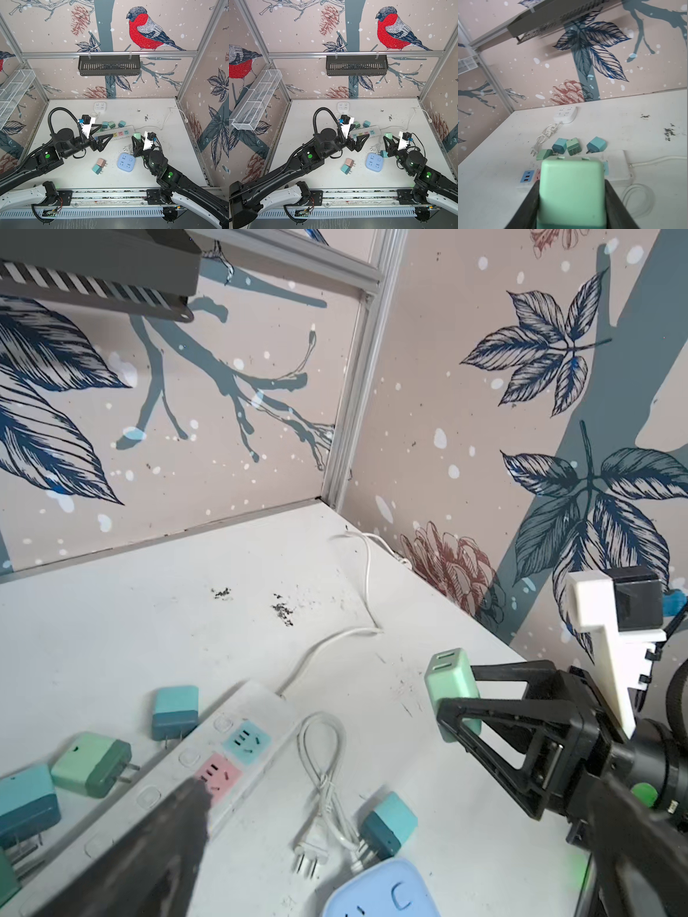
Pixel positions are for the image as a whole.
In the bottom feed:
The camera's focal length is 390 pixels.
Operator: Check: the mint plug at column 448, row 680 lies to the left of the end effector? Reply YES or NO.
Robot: NO
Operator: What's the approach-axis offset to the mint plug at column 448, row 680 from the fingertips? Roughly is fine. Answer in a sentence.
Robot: The remaining forward travel before the fingers are even with the mint plug at column 448, row 680 is 5 in.
